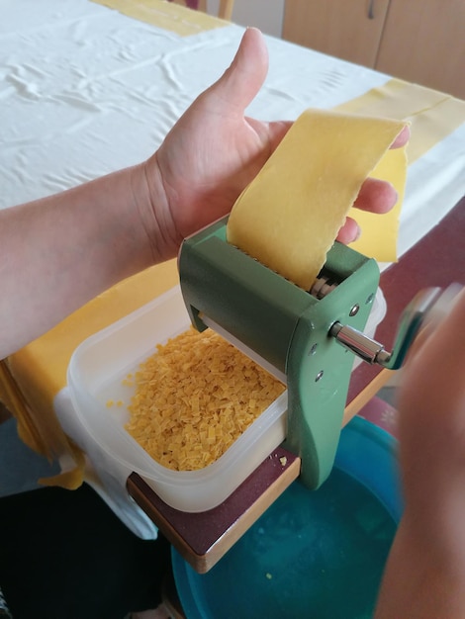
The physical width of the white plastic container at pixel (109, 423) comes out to 14.0 cm.
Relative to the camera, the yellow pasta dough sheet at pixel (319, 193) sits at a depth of 42.3 cm.
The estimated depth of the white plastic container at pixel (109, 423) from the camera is 45.1 cm.
